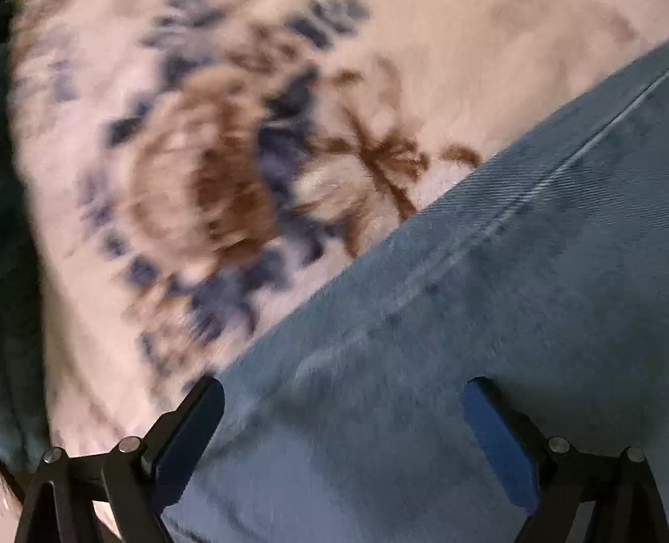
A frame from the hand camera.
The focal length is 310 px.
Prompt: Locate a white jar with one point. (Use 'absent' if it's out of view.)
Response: absent

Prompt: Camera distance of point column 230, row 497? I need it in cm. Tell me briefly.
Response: Approximately 17.5 centimetres.

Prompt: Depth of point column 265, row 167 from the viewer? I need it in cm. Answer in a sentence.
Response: It's about 13.3 centimetres away.

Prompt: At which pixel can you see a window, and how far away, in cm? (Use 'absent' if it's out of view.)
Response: absent

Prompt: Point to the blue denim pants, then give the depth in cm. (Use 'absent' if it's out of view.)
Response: column 517, row 326, 11.4 centimetres

